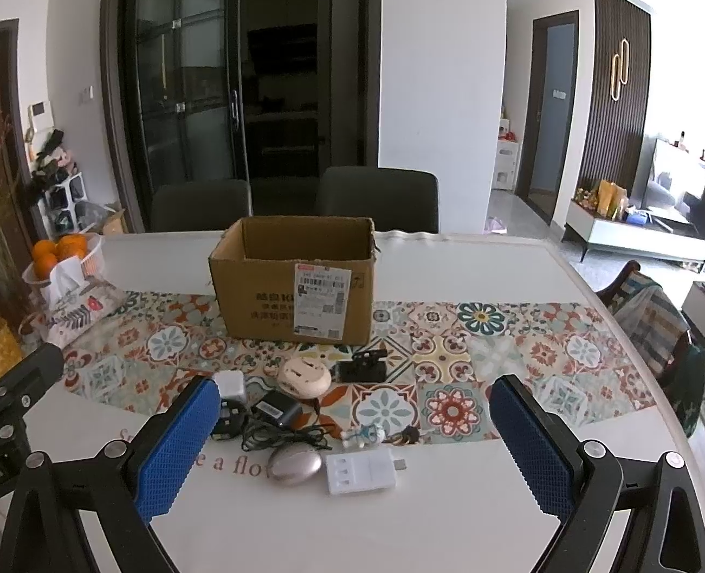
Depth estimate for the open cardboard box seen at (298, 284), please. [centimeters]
45.5 cm
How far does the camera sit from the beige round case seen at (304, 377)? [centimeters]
42.3 cm
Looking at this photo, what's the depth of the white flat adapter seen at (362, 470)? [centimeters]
33.5 cm
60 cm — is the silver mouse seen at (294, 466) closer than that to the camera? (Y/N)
Y
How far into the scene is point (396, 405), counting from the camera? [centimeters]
42.8 cm
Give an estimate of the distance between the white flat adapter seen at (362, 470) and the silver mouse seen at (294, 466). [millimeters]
76 mm
